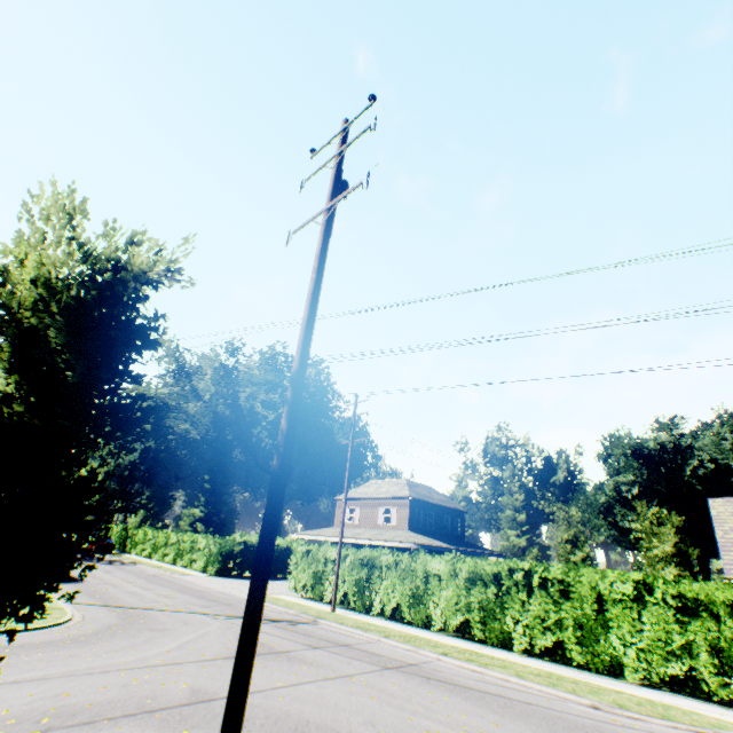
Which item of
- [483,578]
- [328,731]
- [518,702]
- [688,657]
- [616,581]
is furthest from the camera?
[483,578]

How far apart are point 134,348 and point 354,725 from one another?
817 cm

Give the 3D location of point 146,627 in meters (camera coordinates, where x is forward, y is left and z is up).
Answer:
(12.80, 7.70, -9.10)

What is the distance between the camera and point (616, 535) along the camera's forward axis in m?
54.8

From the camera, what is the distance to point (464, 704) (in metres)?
8.81

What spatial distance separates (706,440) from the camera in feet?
189

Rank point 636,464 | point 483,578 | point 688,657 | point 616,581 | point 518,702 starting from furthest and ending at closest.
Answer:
point 636,464 → point 483,578 → point 616,581 → point 688,657 → point 518,702

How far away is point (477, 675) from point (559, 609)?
461 cm

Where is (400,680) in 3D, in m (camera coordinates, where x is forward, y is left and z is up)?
(10.02, -0.92, -8.60)

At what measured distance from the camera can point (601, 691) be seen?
1052 centimetres

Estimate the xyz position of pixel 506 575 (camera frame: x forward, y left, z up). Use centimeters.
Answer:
(1524, -583, -869)

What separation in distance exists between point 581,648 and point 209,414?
62565 mm

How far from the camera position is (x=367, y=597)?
1956 cm

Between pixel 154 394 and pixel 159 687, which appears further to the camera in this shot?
pixel 154 394

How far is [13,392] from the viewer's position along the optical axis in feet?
14.5

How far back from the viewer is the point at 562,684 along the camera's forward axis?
10.8m

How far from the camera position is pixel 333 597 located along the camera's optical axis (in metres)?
19.1

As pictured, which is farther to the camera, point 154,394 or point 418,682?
point 154,394

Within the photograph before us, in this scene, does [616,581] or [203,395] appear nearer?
[616,581]

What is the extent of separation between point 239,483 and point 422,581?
2564 inches

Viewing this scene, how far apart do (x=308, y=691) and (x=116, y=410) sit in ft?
26.9

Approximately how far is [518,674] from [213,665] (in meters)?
9.05

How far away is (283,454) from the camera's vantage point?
515 centimetres
